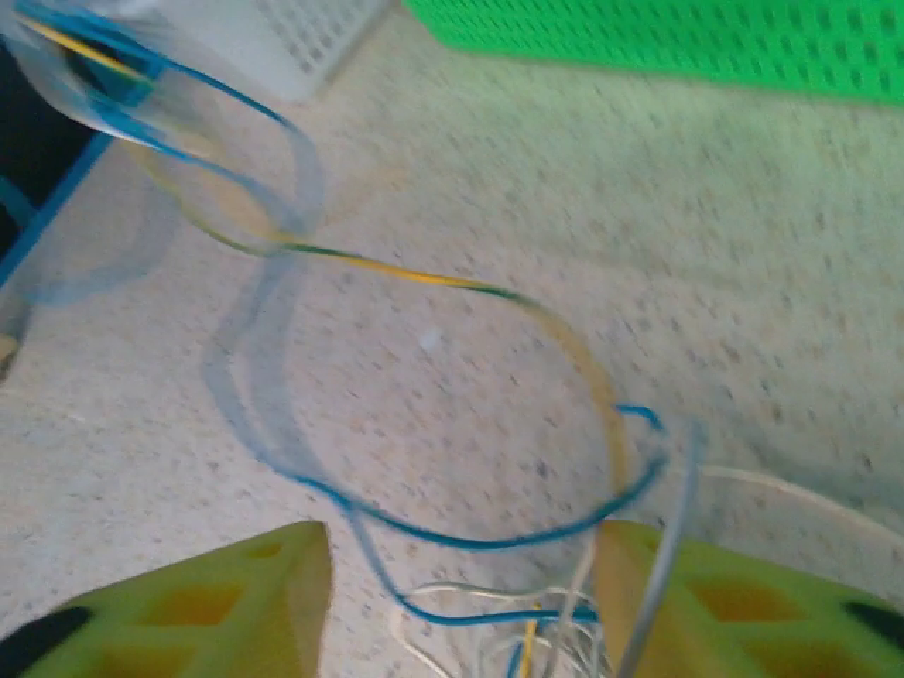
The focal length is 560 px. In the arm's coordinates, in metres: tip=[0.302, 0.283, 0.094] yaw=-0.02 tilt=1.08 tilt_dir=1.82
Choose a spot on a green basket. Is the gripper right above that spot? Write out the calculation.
Green basket: at (839, 48)
Going straight down, the gripper lands at: (588, 603)
Offset right in the picture ≈ 0.101 m
Offset up in the picture ≈ 0.133 m
Picture right, in the arm's axes = (cos(yaw), sin(yaw)) = (cos(-0.02), sin(-0.02)) = (1.000, -0.020)
Picture up, in the arm's axes = (-sin(yaw), cos(yaw)) = (0.020, 1.000)
Move = offset right × picture right + offset up × picture up = 0.101 × (1.000, -0.020) + 0.133 × (0.020, 1.000) = (0.104, 0.131) m
Target = tip + move = (0.302, 0.283) + (0.104, 0.131) = (0.406, 0.414) m
Length of the move = √(0.104² + 0.131²) = 0.167 m
Lined up (within 0.02 m)? 0.167 ≥ 0.02, so no
